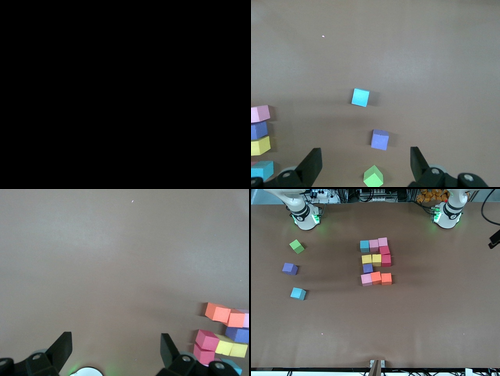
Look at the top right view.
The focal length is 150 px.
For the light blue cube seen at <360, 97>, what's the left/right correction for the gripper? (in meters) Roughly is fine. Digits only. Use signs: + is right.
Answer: -0.05
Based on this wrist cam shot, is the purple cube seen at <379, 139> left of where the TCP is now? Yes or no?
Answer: No.
